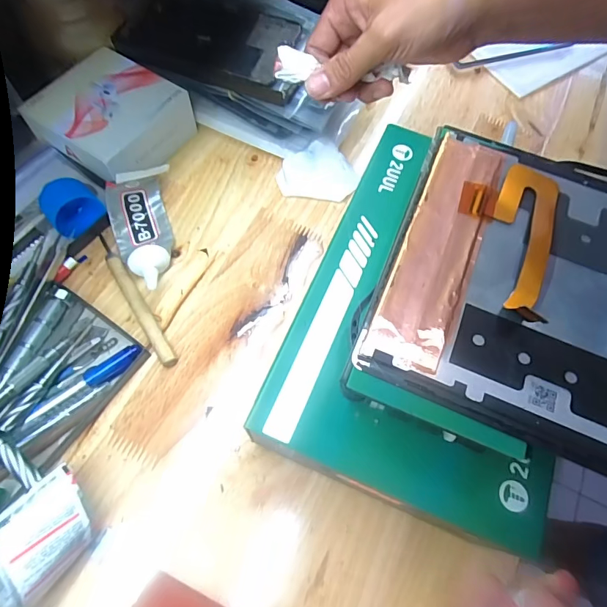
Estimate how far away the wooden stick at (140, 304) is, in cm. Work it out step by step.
Edges: (100, 234), (172, 366)
True size ≈ 11.6 cm
Apparent size = √((172 − 100)² + (366 − 234)²) = 150 px
Focal length ≈ 410 px
Distance from the camera = focal length × true size ÷ apparent size = 410 × 11.6 ÷ 150 = 31.7 cm
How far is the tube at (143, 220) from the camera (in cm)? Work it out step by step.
Edges: (138, 171), (150, 290)
True size ≈ 9.8 cm
Apparent size = √((150 − 138)² + (290 − 171)²) = 120 px
Distance from the camera = focal length × true size ÷ apparent size = 410 × 9.8 ÷ 120 = 33.5 cm
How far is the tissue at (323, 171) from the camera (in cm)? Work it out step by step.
Edges: (276, 177), (360, 177)
True size ≈ 7.6 cm
Apparent size = 360 − 276 = 84 px
Distance from the camera = focal length × true size ÷ apparent size = 410 × 7.6 ÷ 84 = 37.1 cm
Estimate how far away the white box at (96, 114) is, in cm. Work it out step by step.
Edges: (55, 80), (174, 154)
True size ≈ 12.4 cm
Apparent size = √((174 − 55)² + (154 − 80)²) = 140 px
Distance from the camera = focal length × true size ÷ apparent size = 410 × 12.4 ÷ 140 = 36.3 cm
